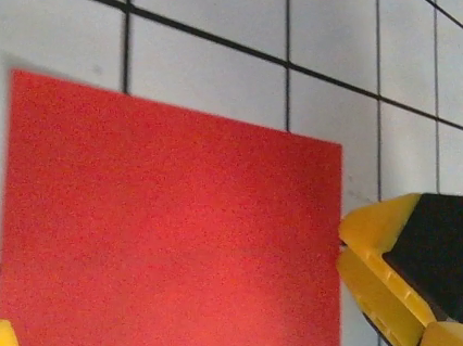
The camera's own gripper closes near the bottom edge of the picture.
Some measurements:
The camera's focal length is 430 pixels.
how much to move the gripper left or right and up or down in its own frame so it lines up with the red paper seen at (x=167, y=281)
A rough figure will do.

2 centimeters to the left / 4 centimeters down.

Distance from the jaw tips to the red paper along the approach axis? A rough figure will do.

7 centimeters.

